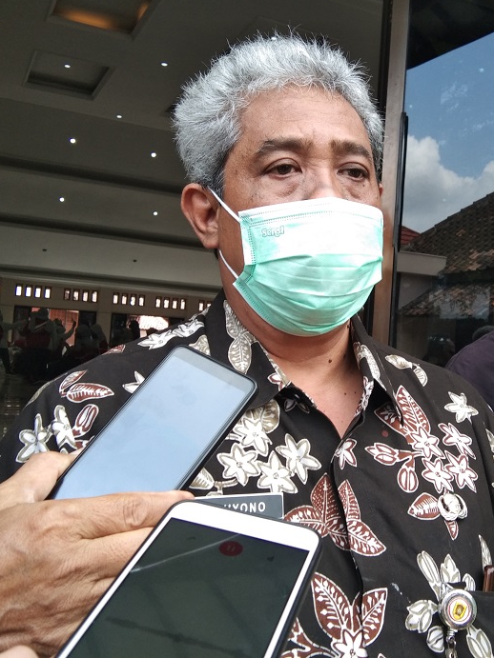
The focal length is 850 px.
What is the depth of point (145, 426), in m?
0.614
